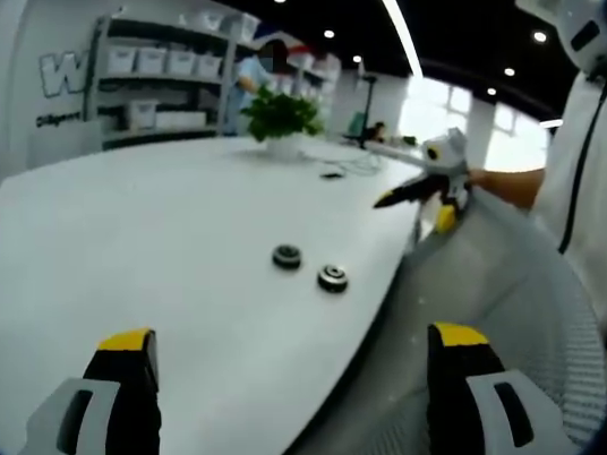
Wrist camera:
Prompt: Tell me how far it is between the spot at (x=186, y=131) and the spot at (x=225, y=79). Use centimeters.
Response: That's roughly 82.3 centimeters.

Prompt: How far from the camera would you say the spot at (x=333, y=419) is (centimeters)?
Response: I'd estimate 16.1 centimeters.

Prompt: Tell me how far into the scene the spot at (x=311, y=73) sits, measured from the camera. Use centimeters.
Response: 355.0 centimeters, roughly.

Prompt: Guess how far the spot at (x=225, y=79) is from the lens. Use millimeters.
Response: 2180 millimeters from the camera.

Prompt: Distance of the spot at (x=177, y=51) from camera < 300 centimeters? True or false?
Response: True

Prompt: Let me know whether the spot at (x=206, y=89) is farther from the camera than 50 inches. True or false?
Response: True

